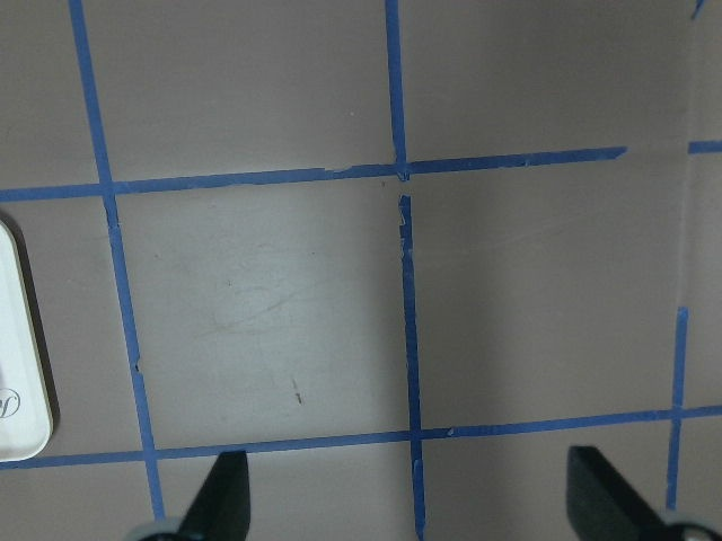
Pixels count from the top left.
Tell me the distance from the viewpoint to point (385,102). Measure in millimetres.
Roughly 417 mm.

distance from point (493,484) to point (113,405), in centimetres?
35.6 cm or so.

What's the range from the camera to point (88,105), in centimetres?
Around 41.1 cm.

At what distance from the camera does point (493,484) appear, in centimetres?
It's about 49.3 cm away.

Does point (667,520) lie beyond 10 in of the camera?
yes

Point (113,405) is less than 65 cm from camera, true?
yes

